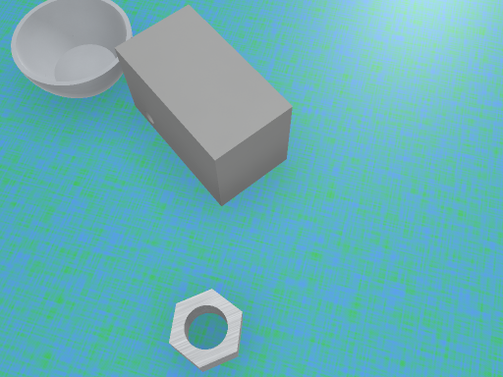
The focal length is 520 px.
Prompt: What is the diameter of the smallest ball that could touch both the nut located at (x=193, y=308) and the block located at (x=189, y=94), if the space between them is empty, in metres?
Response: 0.06

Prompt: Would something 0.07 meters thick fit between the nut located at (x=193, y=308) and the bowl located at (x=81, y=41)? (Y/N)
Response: Y

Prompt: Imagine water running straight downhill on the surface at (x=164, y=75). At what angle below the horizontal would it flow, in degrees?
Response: 0

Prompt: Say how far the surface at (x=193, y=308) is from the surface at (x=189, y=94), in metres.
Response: 0.13

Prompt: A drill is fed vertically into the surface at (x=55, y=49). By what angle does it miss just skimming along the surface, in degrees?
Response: 36

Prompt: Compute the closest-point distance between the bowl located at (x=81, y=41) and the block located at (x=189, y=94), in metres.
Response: 0.01

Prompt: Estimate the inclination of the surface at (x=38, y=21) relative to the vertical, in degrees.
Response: 11

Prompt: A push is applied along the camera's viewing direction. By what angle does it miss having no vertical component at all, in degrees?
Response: 64

